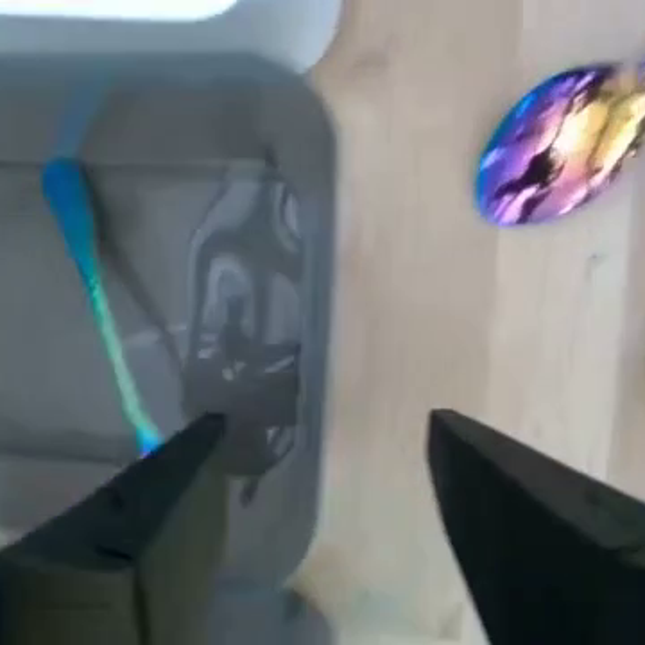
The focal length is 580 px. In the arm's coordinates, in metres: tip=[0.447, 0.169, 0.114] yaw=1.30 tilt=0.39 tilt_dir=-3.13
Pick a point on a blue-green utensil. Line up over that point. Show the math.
Blue-green utensil: pixel (99, 303)
Spot straight below the gripper: (332, 385)
Gap right in the picture ≈ -0.092 m
Gap up in the picture ≈ 0.033 m
Picture right, in the arm's axes = (cos(yaw), sin(yaw)) = (cos(1.30), sin(1.30)) = (0.267, 0.964)
Picture up, in the arm's axes = (-sin(yaw), cos(yaw)) = (-0.964, 0.267)
Move = gap right · picture right + gap up · picture up = -0.092 · (0.267, 0.964) + 0.033 · (-0.964, 0.267) = (-0.056, -0.080) m
New position = tip + move = (0.447, 0.169) + (-0.056, -0.080) = (0.391, 0.089) m
Distance to move = √((-0.056)² + (-0.080)²) = 0.098 m
Lined up already (within 0.02 m)? 0.098 ≥ 0.02, so no
